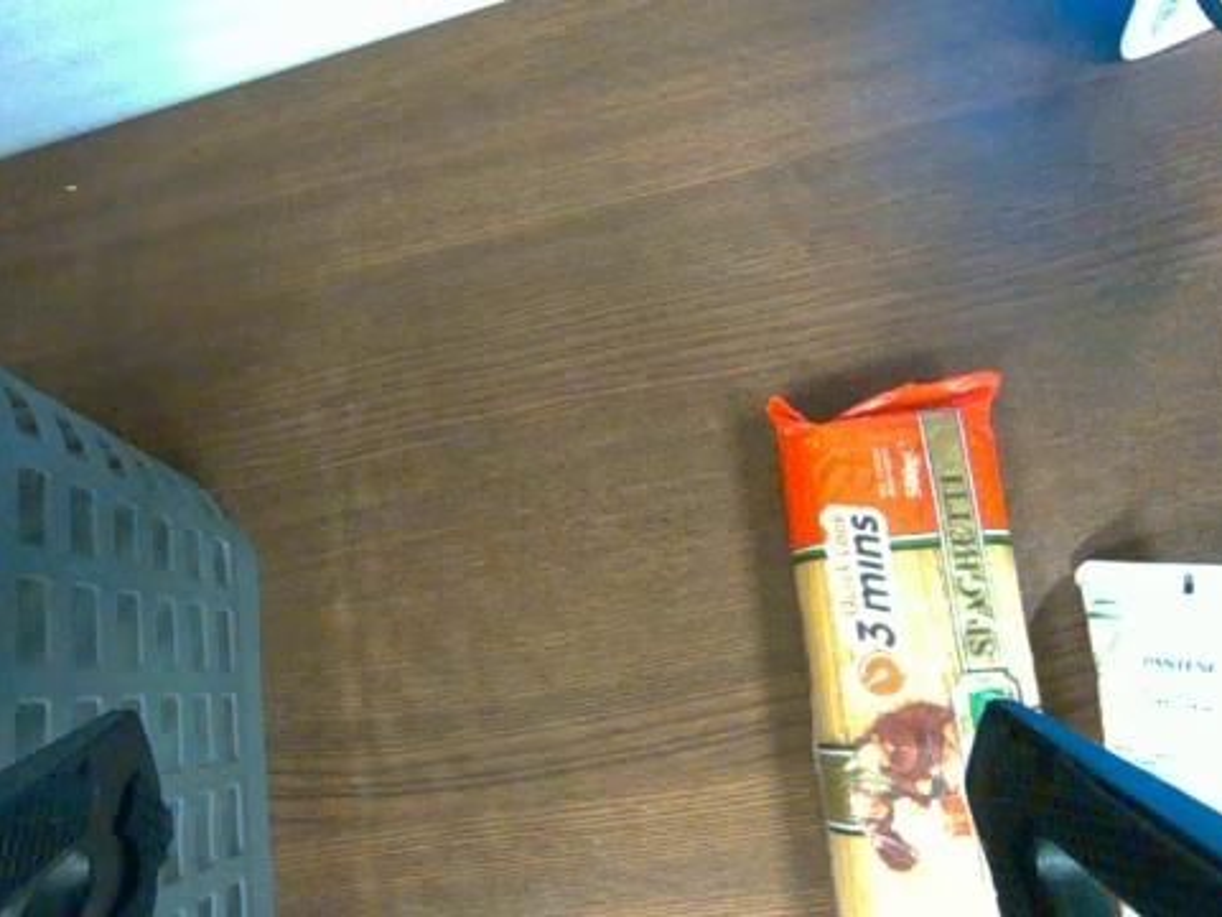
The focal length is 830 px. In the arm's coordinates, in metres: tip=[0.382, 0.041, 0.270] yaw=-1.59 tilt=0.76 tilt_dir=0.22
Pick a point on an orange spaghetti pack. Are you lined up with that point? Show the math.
Orange spaghetti pack: pixel (897, 505)
Going straight down, the gripper lands at: (704, 712)
Offset right in the image: about 0.080 m
Offset up in the image: about 0.080 m
Image right, in the arm's axes = (cos(yaw), sin(yaw)) = (cos(-1.59), sin(-1.59)) = (-0.019, -1.000)
Image up, in the arm's axes = (-sin(yaw), cos(yaw)) = (1.000, -0.019)
Move = offset right * image right + offset up * image up = 0.080 * (-0.019, -1.000) + 0.080 * (1.000, -0.019) = (0.078, -0.082) m
Goal = tip + move = (0.382, 0.041) + (0.078, -0.082) = (0.460, -0.041) m
Length of the move = sqrt(0.078^2 + (-0.082)^2) = 0.113 m
Lined up (within 0.02 m)? 0.113 >= 0.02, so no
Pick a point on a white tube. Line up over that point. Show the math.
White tube: pixel (1207, 632)
Going straight down, the gripper lands at: (704, 712)
Offset right in the image: about 0.181 m
Offset up in the image: about 0.029 m
Image right, in the arm's axes = (cos(yaw), sin(yaw)) = (cos(-1.59), sin(-1.59)) = (-0.019, -1.000)
Image up, in the arm's axes = (-sin(yaw), cos(yaw)) = (1.000, -0.019)
Move = offset right * image right + offset up * image up = 0.181 * (-0.019, -1.000) + 0.029 * (1.000, -0.019) = (0.026, -0.182) m
Goal = tip + move = (0.382, 0.041) + (0.026, -0.182) = (0.408, -0.141) m
Length of the move = sqrt(0.026^2 + (-0.182)^2) = 0.184 m
Already lined up (within 0.02 m)? 0.184 >= 0.02, so no
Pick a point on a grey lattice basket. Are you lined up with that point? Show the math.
Grey lattice basket: pixel (8, 576)
Going straight down, the gripper lands at: (704, 712)
Offset right in the image: about -0.182 m
Offset up in the image: about 0.038 m
Image right, in the arm's axes = (cos(yaw), sin(yaw)) = (cos(-1.59), sin(-1.59)) = (-0.019, -1.000)
Image up, in the arm's axes = (-sin(yaw), cos(yaw)) = (1.000, -0.019)
Move = offset right * image right + offset up * image up = -0.182 * (-0.019, -1.000) + 0.038 * (1.000, -0.019) = (0.041, 0.181) m
Goal = tip + move = (0.382, 0.041) + (0.041, 0.181) = (0.423, 0.222) m
Length of the move = sqrt(0.041^2 + 0.181^2) = 0.186 m
Lined up (within 0.02 m)? 0.186 >= 0.02, so no
